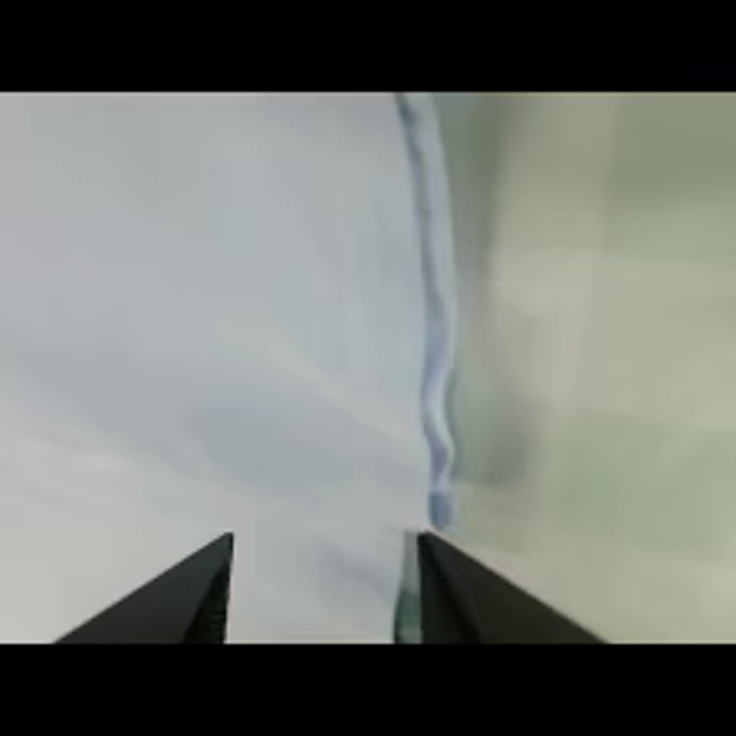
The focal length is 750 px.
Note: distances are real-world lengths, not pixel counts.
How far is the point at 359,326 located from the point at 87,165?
99 mm

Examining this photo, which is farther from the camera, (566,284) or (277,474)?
(277,474)

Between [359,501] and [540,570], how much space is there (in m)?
0.062

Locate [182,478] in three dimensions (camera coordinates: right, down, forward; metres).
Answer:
(-0.054, 0.027, 0.294)

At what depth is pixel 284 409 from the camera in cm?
24.8

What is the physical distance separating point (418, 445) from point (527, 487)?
3.4 centimetres

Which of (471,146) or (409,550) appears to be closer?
(471,146)

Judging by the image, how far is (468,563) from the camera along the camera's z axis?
0.567ft

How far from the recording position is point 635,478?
0.202 m

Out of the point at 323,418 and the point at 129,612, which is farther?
the point at 323,418

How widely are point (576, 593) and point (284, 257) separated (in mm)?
136

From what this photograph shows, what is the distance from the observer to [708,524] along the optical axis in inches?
7.87

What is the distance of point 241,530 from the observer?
0.293 meters

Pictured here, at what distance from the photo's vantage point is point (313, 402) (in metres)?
0.241

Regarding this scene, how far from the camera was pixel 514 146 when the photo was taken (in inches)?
6.78

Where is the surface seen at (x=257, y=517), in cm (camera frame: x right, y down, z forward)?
(-2.3, 4.1, 28.4)

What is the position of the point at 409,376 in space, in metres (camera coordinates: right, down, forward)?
(0.026, -0.010, 0.219)

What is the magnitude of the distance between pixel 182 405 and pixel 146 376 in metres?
0.017

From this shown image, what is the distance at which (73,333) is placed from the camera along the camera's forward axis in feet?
0.914

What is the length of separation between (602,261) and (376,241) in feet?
0.190

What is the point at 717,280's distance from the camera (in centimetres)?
16.6
